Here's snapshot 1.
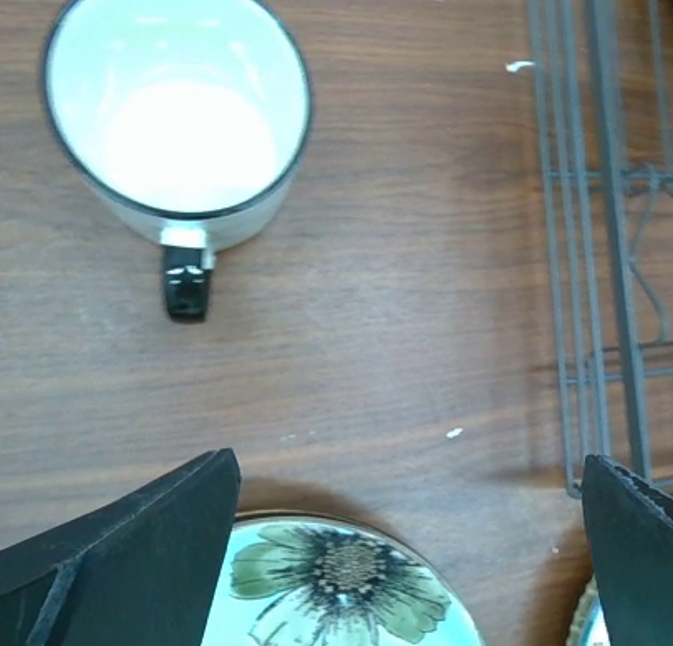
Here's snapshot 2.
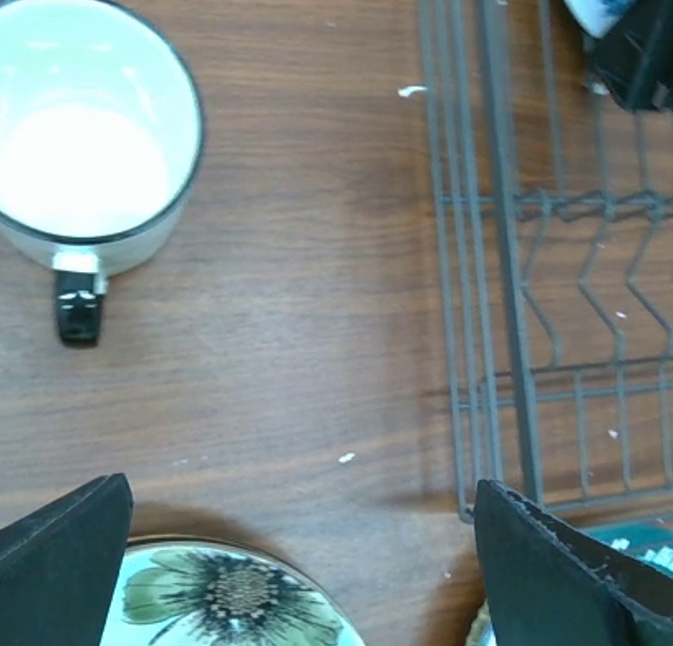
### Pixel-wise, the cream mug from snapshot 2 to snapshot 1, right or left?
Right

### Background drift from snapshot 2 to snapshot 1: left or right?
Right

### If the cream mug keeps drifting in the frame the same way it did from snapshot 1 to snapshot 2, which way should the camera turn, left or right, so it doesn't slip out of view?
Left

